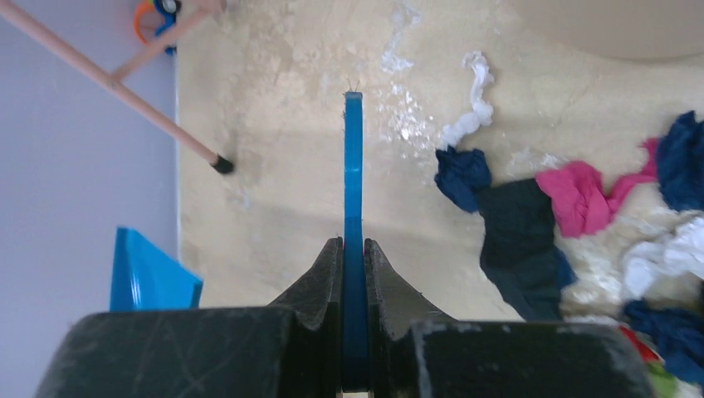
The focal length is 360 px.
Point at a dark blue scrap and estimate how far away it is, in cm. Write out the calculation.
Location: (681, 145)
Edge pixels: (679, 116), (679, 211)
Apparent span = 211 - 116 = 95 px
Physical span ≈ 5.6 cm
Depth = focal length × physical span / apparent span = 360 × 5.6 / 95 = 21.2 cm
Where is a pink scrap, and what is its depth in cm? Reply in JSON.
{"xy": [585, 209], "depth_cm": 23.3}
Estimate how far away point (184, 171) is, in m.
0.52
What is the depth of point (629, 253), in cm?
23.6
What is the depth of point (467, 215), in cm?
29.6
